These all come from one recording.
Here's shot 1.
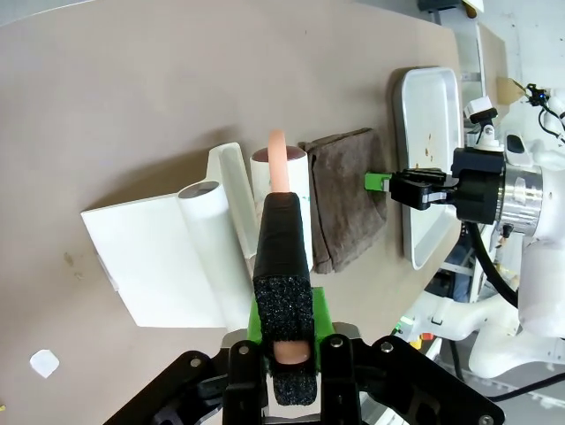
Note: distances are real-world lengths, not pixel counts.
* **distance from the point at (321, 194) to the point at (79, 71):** 26.7 cm
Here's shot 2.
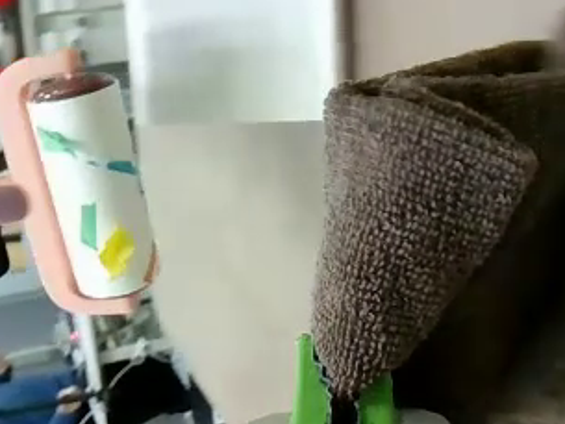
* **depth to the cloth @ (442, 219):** 11.7 cm
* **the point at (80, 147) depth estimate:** 27.9 cm
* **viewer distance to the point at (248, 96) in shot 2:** 32.6 cm
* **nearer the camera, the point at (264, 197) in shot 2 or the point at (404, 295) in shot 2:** the point at (404, 295) in shot 2
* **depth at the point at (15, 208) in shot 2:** 30.1 cm
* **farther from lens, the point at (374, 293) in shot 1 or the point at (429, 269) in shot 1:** the point at (429, 269) in shot 1
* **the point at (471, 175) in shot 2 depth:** 11.2 cm
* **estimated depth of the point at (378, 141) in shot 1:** 42.5 cm
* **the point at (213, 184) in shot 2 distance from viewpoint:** 54.9 cm
